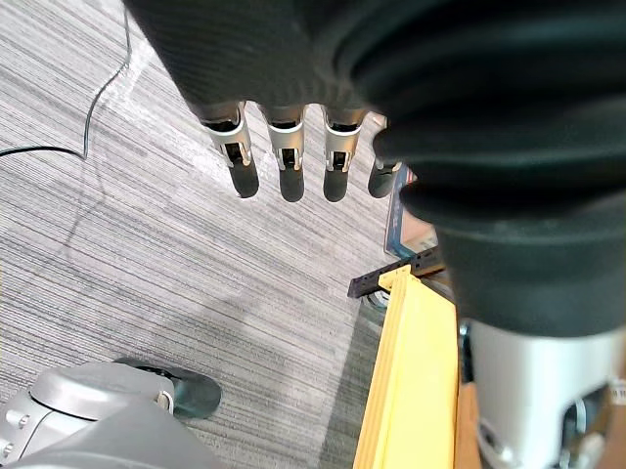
[request] i need the depth for the surface at (42, 251)
Answer in cm. No need to be exact.
[reply] approx. 47 cm
[request] Give me the range from the camera to the grey floor at (148, 253). Answer in cm. No need to be exact.
[reply] approx. 55 cm
[request] depth of the surface at (431, 381)
Answer in cm. No need to be exact.
[reply] approx. 52 cm
[request] Say the depth of the surface at (84, 213). Answer in cm. No need to be exact.
[reply] approx. 52 cm
[request] I need to know if the surface at (133, 210) is closer than 100 cm to the camera. (Y/N)
[reply] Y
[request] What's the camera's distance to the surface at (425, 266) in cm? No need to be exact.
[reply] approx. 56 cm
[request] Estimate how far from the lens the surface at (470, 368) is. Answer in cm. No need to be exact.
[reply] approx. 7 cm
